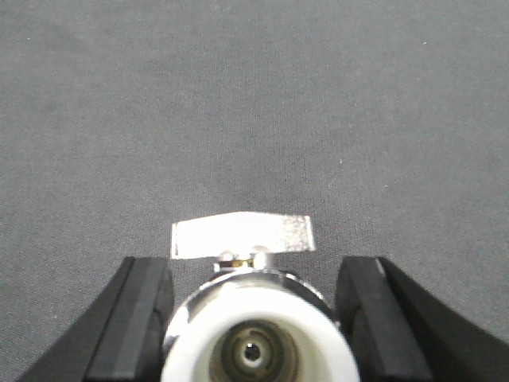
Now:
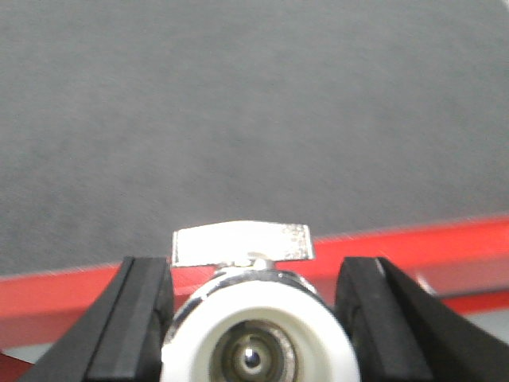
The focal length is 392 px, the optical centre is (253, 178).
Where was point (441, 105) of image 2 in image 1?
out of view
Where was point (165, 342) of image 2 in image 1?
moved
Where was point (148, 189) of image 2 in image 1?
hidden
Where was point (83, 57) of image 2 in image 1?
[127, 141]
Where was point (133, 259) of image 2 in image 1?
on the gripper
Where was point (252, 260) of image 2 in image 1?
moved
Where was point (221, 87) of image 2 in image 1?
[289, 203]
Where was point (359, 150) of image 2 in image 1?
hidden
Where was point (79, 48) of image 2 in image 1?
[124, 128]
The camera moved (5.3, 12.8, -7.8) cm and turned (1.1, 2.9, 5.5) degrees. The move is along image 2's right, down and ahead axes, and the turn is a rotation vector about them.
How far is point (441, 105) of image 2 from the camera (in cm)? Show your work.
In image 1: out of view, so can't triangulate
Depth by eye ≈ 42.2 cm
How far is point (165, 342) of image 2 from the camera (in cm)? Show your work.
In image 1: it moved, so can't triangulate
Depth by eye ≈ 9.1 cm
